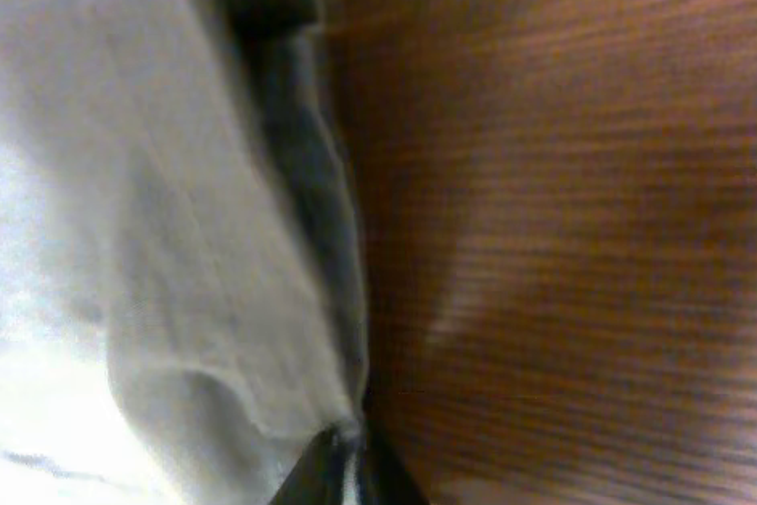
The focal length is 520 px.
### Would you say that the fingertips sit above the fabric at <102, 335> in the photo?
No.

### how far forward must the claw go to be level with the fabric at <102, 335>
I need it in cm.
Approx. 2.8cm.

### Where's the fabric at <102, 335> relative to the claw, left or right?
That's left.

